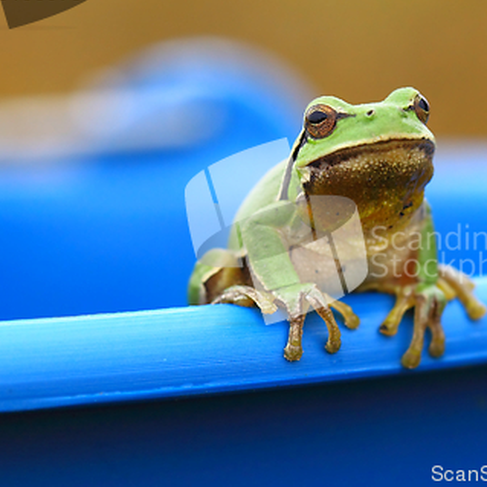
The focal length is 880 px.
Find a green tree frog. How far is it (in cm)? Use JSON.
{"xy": [383, 212], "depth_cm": 9.8}
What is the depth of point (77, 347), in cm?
8.1
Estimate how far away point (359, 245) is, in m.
0.103
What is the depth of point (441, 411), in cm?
9.4
